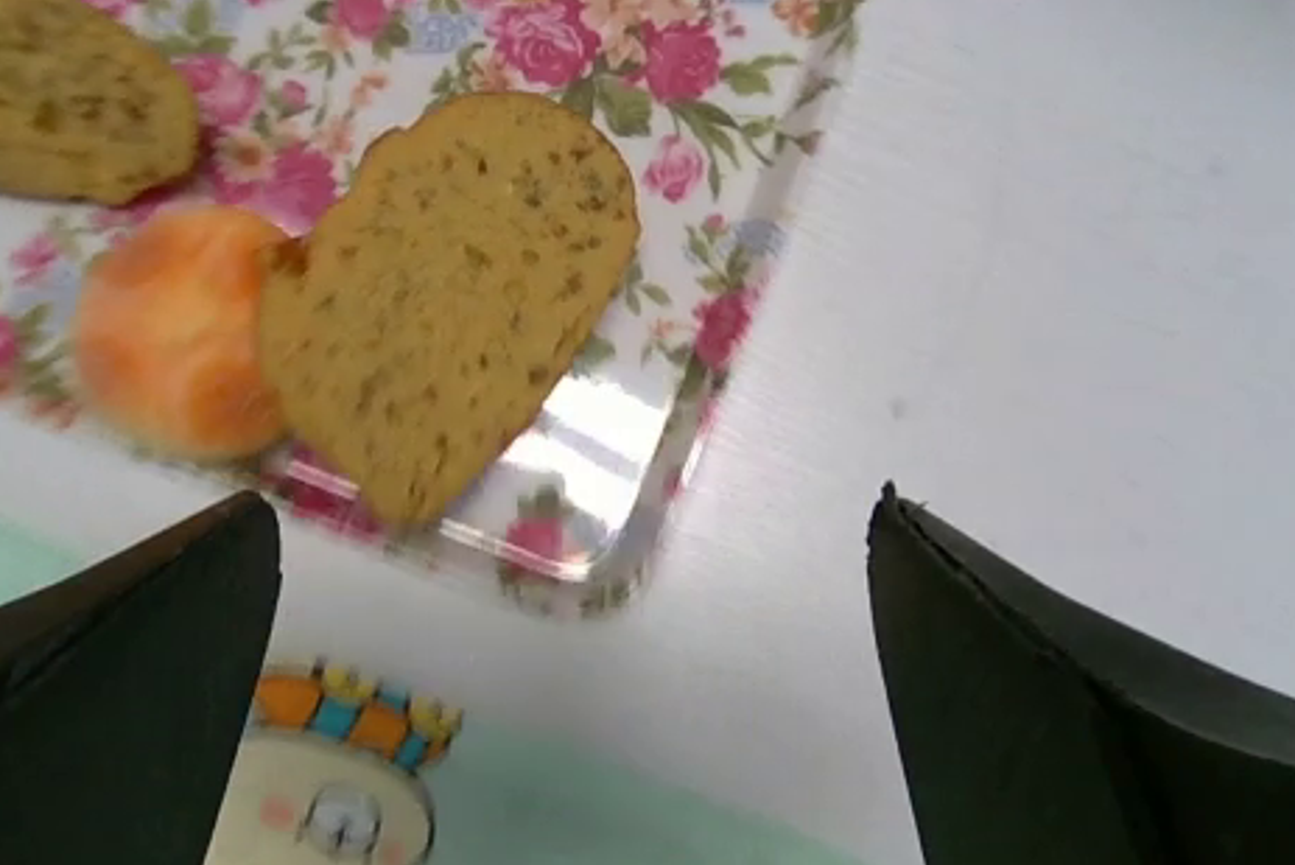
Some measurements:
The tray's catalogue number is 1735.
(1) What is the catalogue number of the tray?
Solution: It is 1735.
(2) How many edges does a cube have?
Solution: Twelve edges
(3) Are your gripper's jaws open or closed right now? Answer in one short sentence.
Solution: Your gripper's jaws are open.
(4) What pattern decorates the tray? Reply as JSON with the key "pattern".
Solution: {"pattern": "floral"}
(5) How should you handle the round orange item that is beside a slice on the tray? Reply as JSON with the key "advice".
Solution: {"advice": "Grip it gently around its sides and avoid knocking the slice next to it."}
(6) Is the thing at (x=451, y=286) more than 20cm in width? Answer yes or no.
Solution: No.
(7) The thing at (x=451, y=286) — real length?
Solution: 10.9cm.
